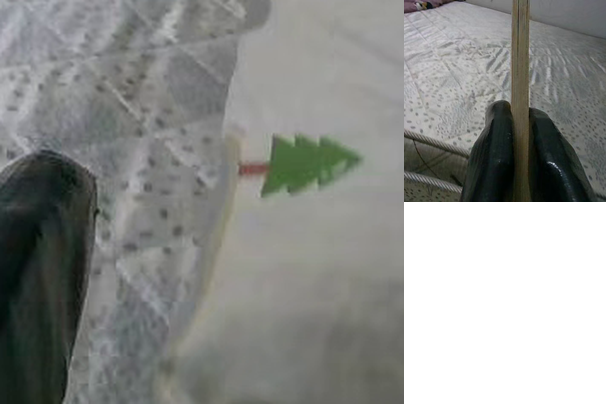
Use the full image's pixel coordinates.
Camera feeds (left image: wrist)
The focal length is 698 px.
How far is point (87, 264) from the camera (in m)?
0.100
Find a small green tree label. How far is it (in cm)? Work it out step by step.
Position in the image: (309, 164)
Edge pixels: (238, 170), (360, 155)
Size in pixels = sqrt((360 - 238)^2 + (170 - 155)^2) = 123 px
True size: about 6.0 cm
Depth = focal length * true size / size in pixels = 698 * 6.0 / 123 = 34.0 cm
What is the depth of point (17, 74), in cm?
53.3
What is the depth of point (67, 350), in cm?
9.0
